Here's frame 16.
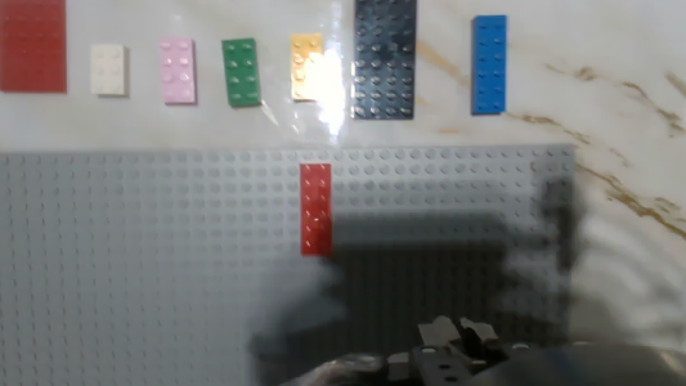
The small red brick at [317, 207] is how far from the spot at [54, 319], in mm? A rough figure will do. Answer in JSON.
{"answer_mm": 156}
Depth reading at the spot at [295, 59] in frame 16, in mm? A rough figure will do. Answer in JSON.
{"answer_mm": 306}
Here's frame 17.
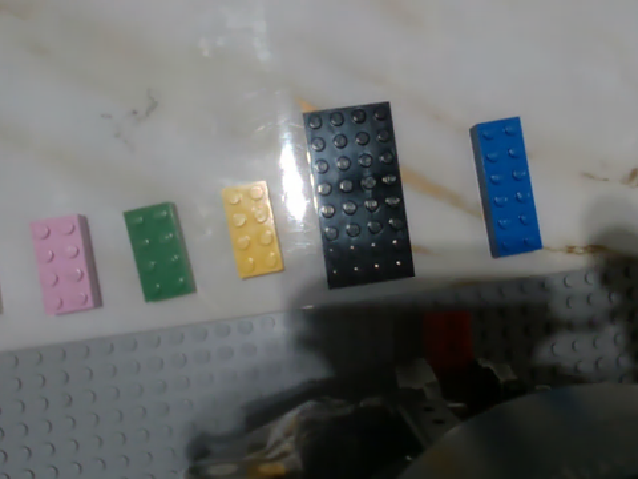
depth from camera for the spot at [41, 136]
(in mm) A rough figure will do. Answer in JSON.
{"answer_mm": 215}
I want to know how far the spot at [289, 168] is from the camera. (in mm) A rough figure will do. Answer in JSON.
{"answer_mm": 218}
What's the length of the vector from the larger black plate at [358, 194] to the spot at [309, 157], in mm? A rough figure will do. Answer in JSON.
{"answer_mm": 22}
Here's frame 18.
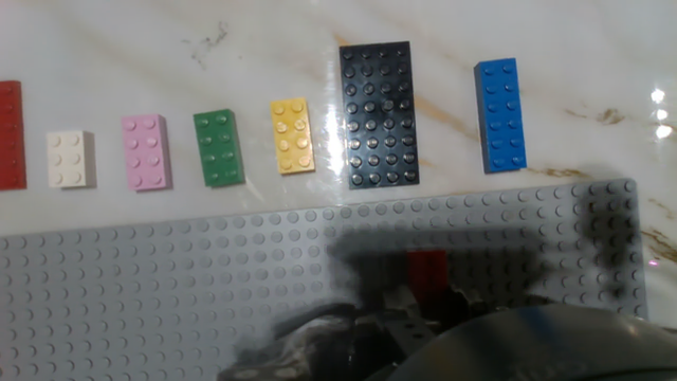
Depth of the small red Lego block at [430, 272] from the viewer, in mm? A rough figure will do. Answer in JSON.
{"answer_mm": 210}
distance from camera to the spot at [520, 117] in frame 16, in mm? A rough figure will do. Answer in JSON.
{"answer_mm": 316}
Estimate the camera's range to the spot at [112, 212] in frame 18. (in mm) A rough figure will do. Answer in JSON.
{"answer_mm": 214}
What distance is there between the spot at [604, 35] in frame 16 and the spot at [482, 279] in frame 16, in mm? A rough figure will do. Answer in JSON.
{"answer_mm": 147}
